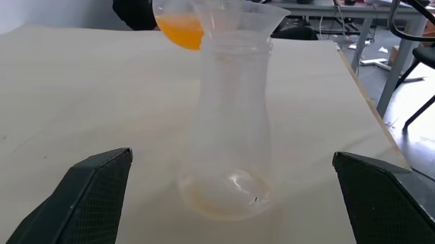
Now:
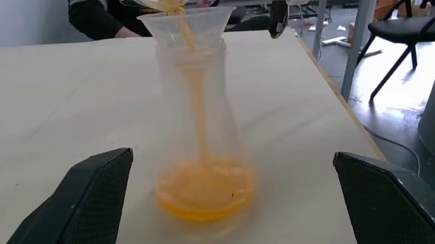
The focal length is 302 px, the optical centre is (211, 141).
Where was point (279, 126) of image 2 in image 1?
[311, 137]
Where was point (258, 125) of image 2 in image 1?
[290, 133]
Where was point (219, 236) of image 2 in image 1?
[237, 238]
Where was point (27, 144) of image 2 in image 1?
[59, 119]
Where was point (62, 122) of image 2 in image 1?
[95, 103]
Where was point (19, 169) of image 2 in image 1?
[48, 141]
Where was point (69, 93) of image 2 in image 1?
[105, 77]
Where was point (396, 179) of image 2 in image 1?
on the gripper
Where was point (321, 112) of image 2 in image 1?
[358, 128]
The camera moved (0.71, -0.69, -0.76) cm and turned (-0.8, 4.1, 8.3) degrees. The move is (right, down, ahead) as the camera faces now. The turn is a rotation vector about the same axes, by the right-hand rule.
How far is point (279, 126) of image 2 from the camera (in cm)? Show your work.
In image 1: (311, 137)
Lens distortion: small
With the camera's turn undone = (311, 137) rotated by (0.8, -4.1, -8.3) degrees = (286, 120)
Shift in x = 286 - 279 = 7 px, too small to triangulate
Depth: about 36.3 cm
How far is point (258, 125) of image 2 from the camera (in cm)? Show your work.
In image 1: (290, 133)
Lens distortion: small
With the camera's turn undone = (290, 133) rotated by (0.8, -4.1, -8.3) degrees = (265, 119)
Shift in x = 265 - 258 = 7 px, too small to triangulate
Depth: about 36.6 cm
